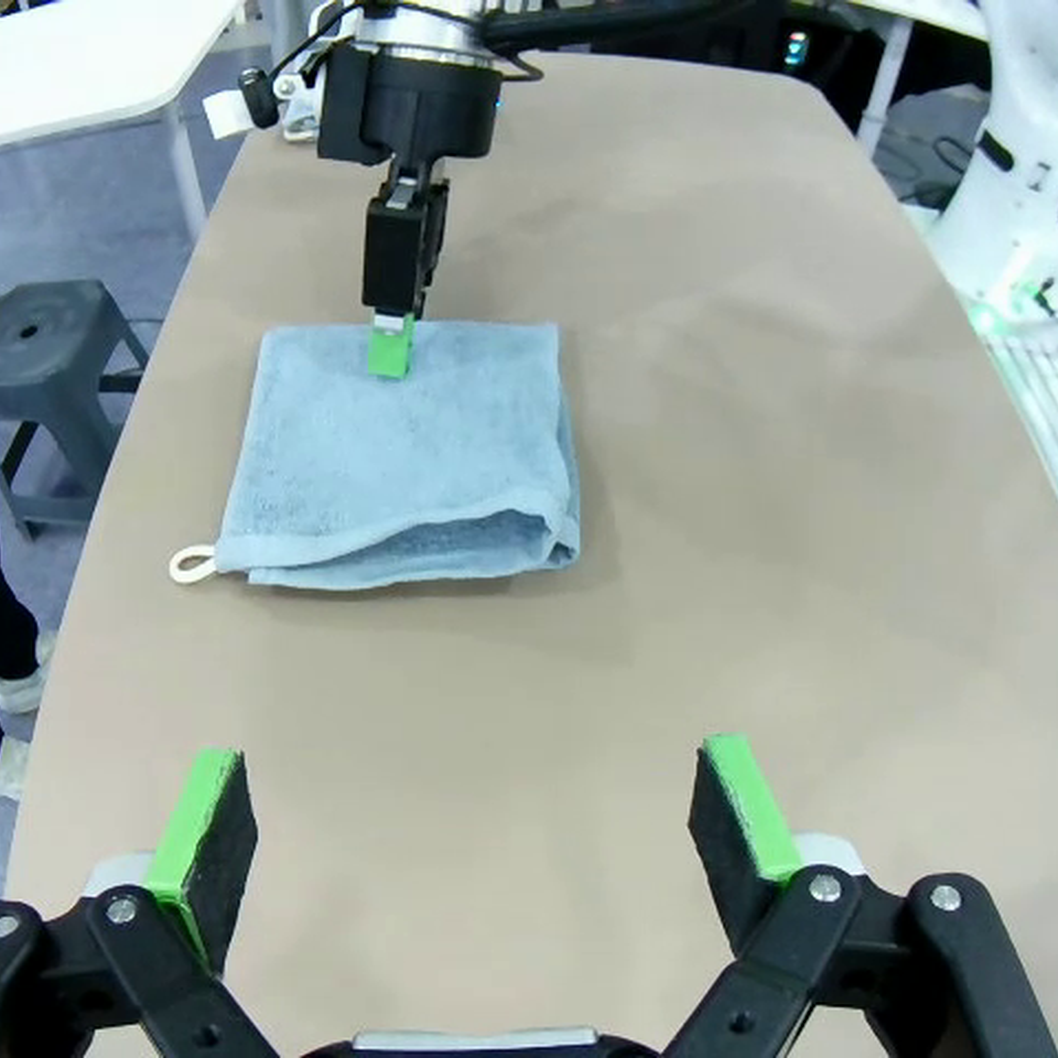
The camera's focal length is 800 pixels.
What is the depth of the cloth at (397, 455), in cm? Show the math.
Physical size ≈ 18.4 cm
Endpoints: (239, 461), (572, 449)
Size in the image = √((572 − 239)² + (461 − 449)²) = 333 px
Depth = focal length × physical size ÷ size in the image = 800 × 18.4 ÷ 333 = 44.2 cm
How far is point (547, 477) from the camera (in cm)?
41.6
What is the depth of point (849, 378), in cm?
48.1
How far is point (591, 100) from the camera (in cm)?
69.4
